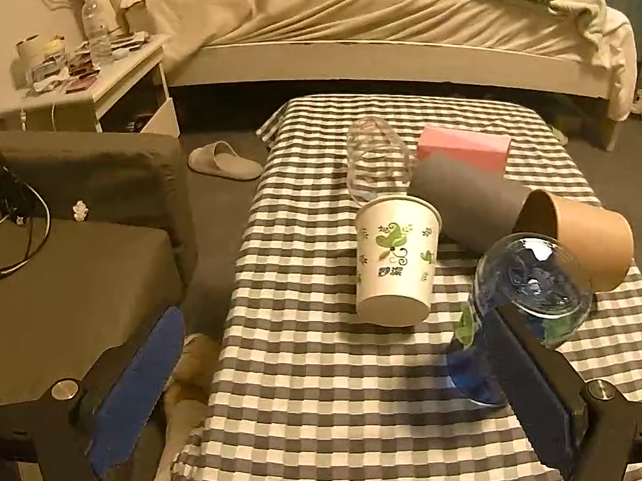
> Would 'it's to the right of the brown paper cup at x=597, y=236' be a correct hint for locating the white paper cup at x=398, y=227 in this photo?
no
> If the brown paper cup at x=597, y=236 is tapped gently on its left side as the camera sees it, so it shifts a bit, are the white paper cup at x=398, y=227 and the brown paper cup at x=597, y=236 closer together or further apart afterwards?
further apart
